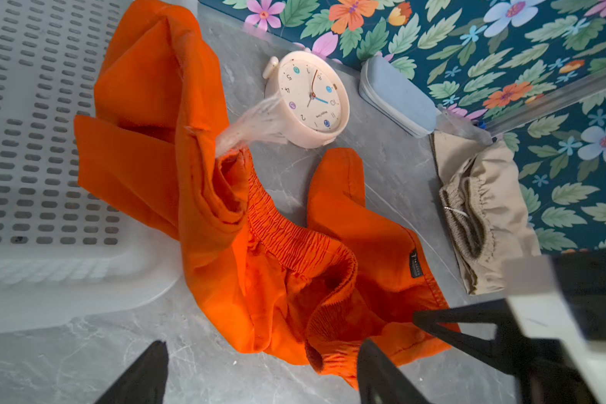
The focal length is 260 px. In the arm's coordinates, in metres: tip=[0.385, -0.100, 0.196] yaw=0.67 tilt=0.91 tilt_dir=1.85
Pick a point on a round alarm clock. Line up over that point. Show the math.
Round alarm clock: pixel (309, 99)
Where the gripper would land: (179, 329)
Error right in the image: about 0.141 m
Error up in the image: about 0.276 m
Image right, in the arm's axes = (cos(yaw), sin(yaw)) = (cos(0.67), sin(0.67)) = (0.784, 0.621)
Image up, in the arm's axes = (-sin(yaw), cos(yaw)) = (-0.621, 0.784)
Move = error right * image right + error up * image up = 0.141 * (0.784, 0.621) + 0.276 * (-0.621, 0.784) = (-0.061, 0.304) m
Target = tip + move = (0.385, -0.100) + (-0.061, 0.304) = (0.324, 0.204) m
Distance to move = sqrt((-0.061)^2 + 0.304^2) = 0.310 m
Lined up before the move (within 0.02 m)? 0.310 >= 0.02, so no
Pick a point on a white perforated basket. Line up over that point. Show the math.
White perforated basket: pixel (11, 134)
Where the gripper would land: (179, 329)
Error right in the image: about -0.156 m
Error up in the image: about 0.148 m
Image right, in the arm's axes = (cos(yaw), sin(yaw)) = (cos(0.67), sin(0.67)) = (0.784, 0.621)
Image up, in the arm's axes = (-sin(yaw), cos(yaw)) = (-0.621, 0.784)
Move = error right * image right + error up * image up = -0.156 * (0.784, 0.621) + 0.148 * (-0.621, 0.784) = (-0.214, 0.019) m
Target = tip + move = (0.385, -0.100) + (-0.214, 0.019) = (0.171, -0.081) m
Distance to move = sqrt((-0.214)^2 + 0.019^2) = 0.215 m
Lined up before the move (within 0.02 m)? 0.215 >= 0.02, so no
